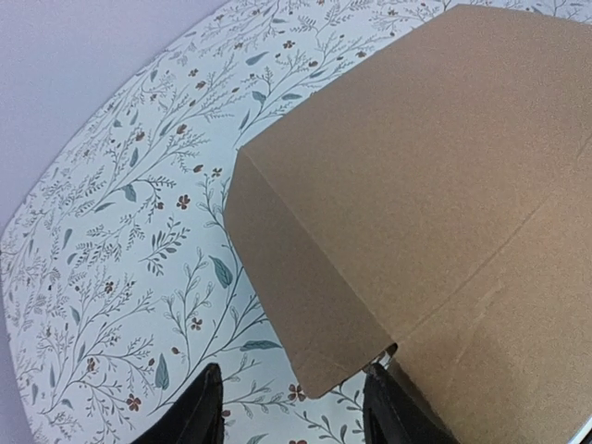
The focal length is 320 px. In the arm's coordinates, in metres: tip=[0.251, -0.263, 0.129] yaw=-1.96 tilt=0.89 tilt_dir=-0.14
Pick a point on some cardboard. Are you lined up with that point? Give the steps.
Cardboard: pixel (410, 212)
Spot straight below the gripper: (316, 373)
Offset right in the image ≈ 0.043 m
Offset up in the image ≈ 0.061 m
Image right, in the arm's axes = (cos(yaw), sin(yaw)) = (cos(-1.96), sin(-1.96)) = (-0.379, -0.925)
Image up, in the arm's axes = (-sin(yaw), cos(yaw)) = (0.925, -0.379)
Move = offset right · image right + offset up · image up = 0.043 · (-0.379, -0.925) + 0.061 · (0.925, -0.379) = (0.040, -0.063) m
Target = tip + move = (0.251, -0.263) + (0.040, -0.063) = (0.291, -0.326) m
Distance to move = √(0.040² + (-0.063)²) = 0.075 m
Lined up (within 0.02 m)? 0.075 ≥ 0.02, so no
